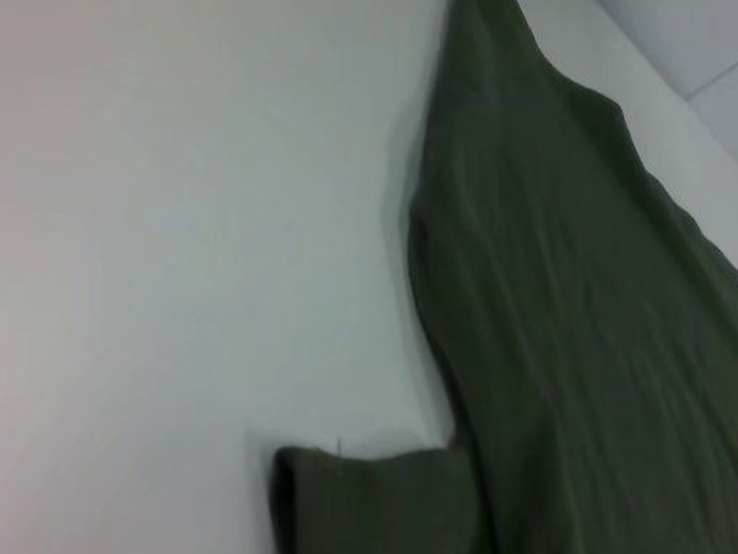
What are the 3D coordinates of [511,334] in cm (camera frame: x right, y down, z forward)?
(6.0, 2.5, 37.0)

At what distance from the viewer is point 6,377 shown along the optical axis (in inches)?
7.23

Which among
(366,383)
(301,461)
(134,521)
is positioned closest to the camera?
(134,521)

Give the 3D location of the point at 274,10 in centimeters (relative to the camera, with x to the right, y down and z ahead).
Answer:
(-4.0, -11.3, 37.3)

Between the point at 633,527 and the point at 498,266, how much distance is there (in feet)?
0.409

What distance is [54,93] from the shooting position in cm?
24.4

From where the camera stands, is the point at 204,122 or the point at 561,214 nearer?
the point at 204,122

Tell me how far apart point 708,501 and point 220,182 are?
12.08 inches

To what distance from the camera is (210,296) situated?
0.808 ft

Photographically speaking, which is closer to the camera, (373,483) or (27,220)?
(27,220)

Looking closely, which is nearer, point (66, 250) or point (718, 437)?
point (66, 250)

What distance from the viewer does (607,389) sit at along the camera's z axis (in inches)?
16.57

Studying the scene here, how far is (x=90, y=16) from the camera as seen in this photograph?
275 millimetres

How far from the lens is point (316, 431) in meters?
0.250

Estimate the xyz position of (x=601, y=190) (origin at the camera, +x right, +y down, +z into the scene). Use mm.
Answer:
(152, -56, 579)

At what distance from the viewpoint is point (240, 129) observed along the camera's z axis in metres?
0.306

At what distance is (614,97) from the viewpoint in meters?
0.768

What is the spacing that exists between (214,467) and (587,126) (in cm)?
47.4

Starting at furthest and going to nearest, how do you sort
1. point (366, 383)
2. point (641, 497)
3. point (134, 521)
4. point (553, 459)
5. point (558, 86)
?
1. point (558, 86)
2. point (641, 497)
3. point (553, 459)
4. point (366, 383)
5. point (134, 521)

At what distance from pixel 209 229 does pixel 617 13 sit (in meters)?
0.788

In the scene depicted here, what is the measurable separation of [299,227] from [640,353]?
0.255 meters

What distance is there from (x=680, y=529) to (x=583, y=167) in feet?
0.835

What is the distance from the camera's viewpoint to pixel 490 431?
0.309m
